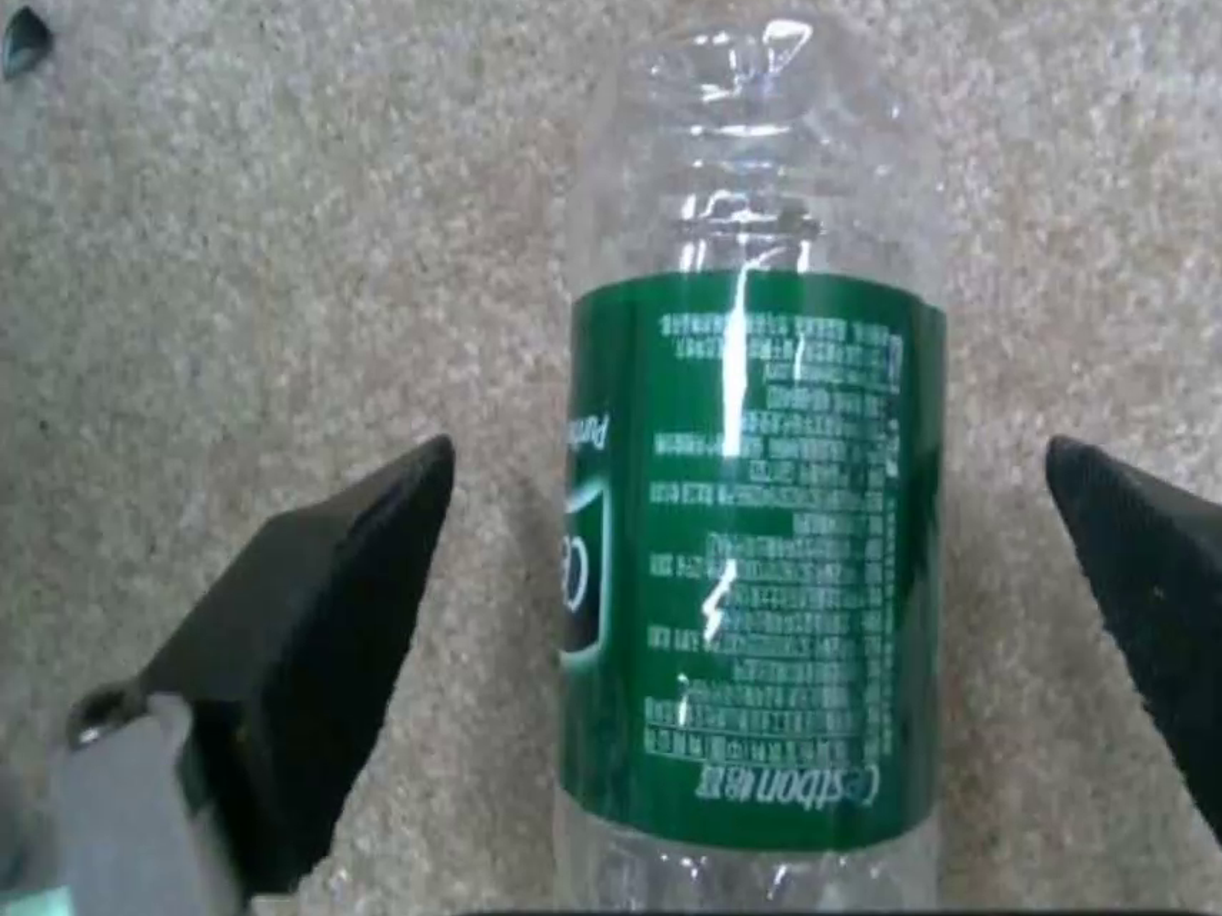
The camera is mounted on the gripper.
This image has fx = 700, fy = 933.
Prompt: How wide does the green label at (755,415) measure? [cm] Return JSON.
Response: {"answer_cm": 5.5}

